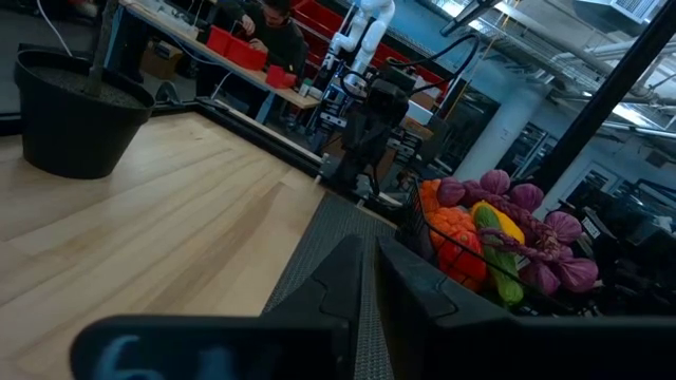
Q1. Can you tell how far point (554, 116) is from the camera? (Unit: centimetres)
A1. 445.1 centimetres

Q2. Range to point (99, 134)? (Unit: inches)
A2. 13.6 inches

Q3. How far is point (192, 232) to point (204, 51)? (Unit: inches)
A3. 75.9 inches

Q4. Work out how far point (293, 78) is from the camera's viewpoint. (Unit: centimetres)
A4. 223.7 centimetres

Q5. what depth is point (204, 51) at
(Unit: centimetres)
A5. 198.4 centimetres

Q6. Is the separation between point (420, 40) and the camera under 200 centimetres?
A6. no

